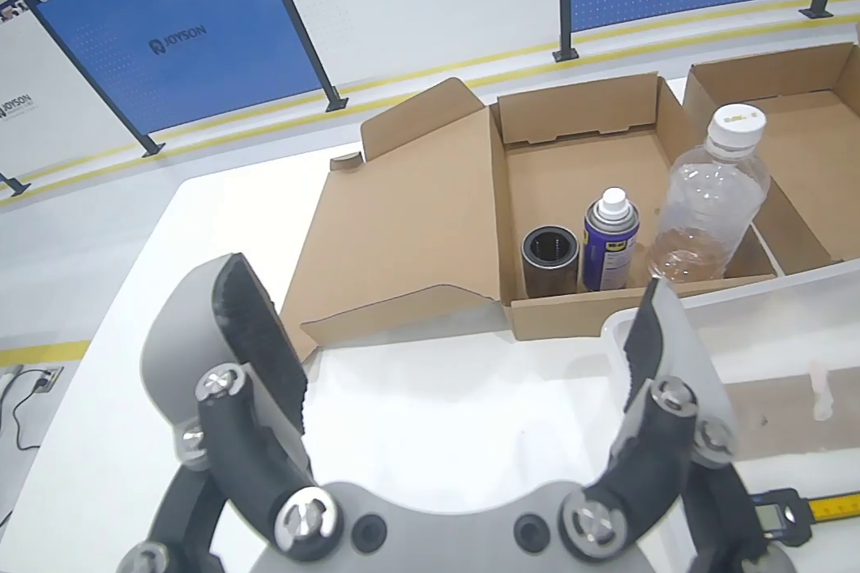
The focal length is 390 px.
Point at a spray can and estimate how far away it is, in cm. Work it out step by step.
Pixel: (610, 223)
Opposite edges: (583, 237), (633, 241)
Size in pixels = sqrt((633 - 583)**2 + (241 - 237)**2) = 50 px
Real size ~ 4.0 cm
Distance = focal length * real size / size in pixels = 390 * 4.0 / 50 = 31.2 cm
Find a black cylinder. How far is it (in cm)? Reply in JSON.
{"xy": [549, 250], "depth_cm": 36.6}
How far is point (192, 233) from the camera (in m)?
0.60
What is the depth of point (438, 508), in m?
0.30
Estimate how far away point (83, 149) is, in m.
2.86
